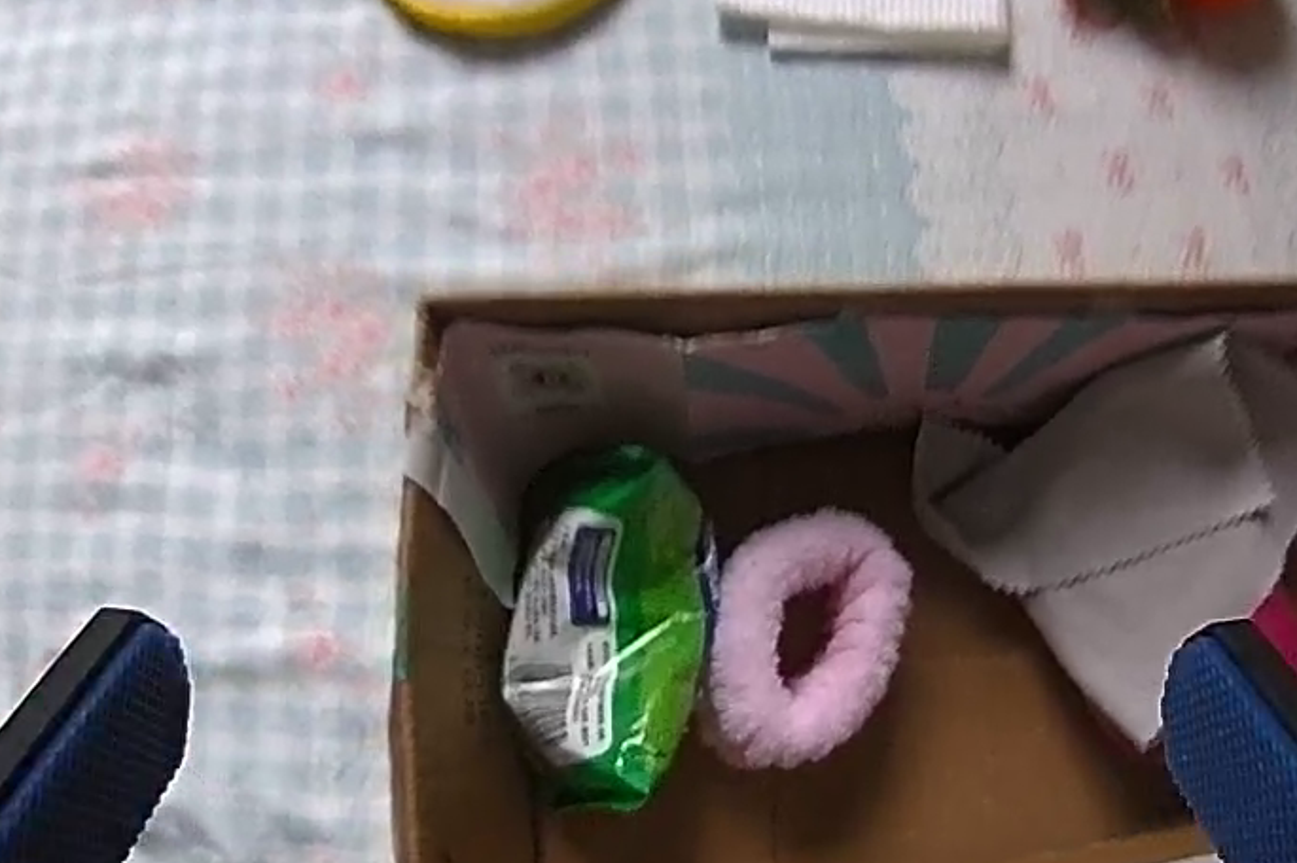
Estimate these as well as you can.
Reading the image from its right edge, does the green packet @ (604, 633) come later than the pink scrunchie @ (803, 642)?
yes
Starting above the pink scrunchie @ (803, 642), does the gripper need to move right in the image to reach the green packet @ (604, 633)?
no
